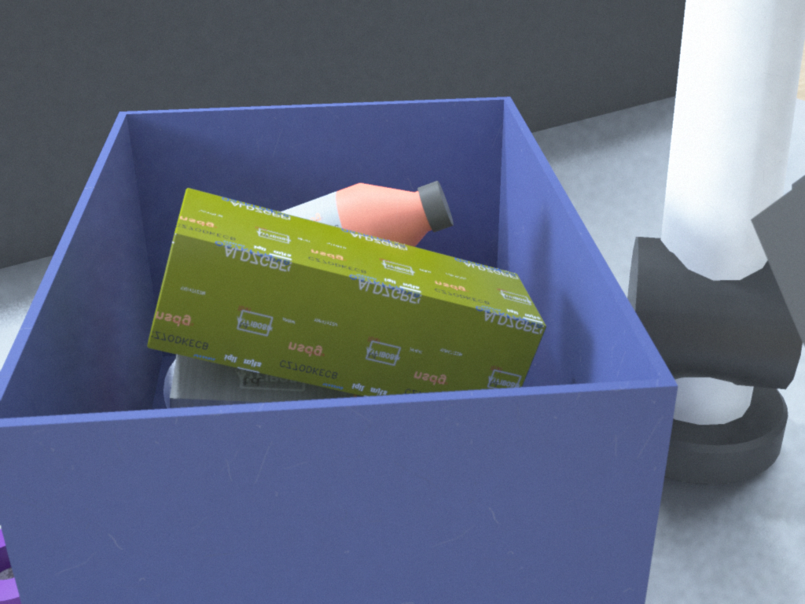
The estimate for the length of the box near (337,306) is 202 mm.
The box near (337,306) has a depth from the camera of 527 mm.
